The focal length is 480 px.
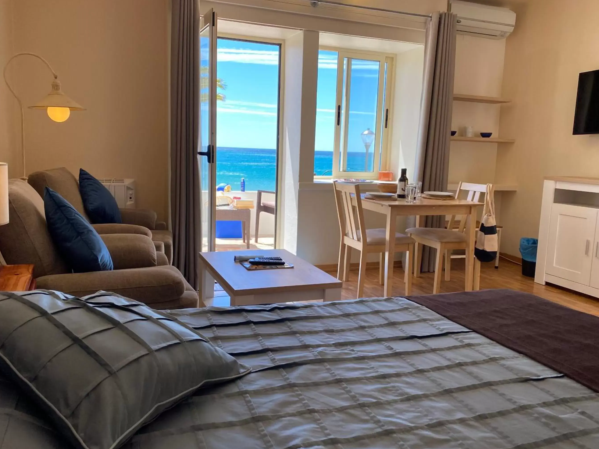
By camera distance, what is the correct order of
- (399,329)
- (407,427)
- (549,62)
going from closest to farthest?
(407,427), (399,329), (549,62)

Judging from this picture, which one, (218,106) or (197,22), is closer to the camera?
(197,22)

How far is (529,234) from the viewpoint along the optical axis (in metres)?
5.03

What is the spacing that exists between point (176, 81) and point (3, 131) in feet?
4.02

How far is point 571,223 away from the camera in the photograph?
409 cm

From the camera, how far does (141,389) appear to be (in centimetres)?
88

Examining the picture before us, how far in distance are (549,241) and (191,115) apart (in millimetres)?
3277

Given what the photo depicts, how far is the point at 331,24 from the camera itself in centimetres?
425

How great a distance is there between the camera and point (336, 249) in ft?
15.4

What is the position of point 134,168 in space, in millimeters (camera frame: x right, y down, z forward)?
(-1427, -481, 4196)

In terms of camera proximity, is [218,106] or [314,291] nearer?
[314,291]

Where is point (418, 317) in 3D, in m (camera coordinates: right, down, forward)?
(0.40, 0.31, 1.63)

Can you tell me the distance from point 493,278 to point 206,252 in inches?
112

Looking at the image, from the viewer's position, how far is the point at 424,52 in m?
4.58

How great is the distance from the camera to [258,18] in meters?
3.99

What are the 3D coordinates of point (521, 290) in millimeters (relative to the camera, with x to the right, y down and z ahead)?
(1932, 570, 4191)

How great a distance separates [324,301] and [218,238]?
4982 millimetres

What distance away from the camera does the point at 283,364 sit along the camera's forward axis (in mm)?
1228

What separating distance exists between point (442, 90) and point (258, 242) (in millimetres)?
3161

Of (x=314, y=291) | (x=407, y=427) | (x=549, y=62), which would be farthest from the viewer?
(x=549, y=62)

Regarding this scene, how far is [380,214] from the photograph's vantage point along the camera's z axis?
15.8 feet

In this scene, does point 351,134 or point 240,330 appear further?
point 351,134

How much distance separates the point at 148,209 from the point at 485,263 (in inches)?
137
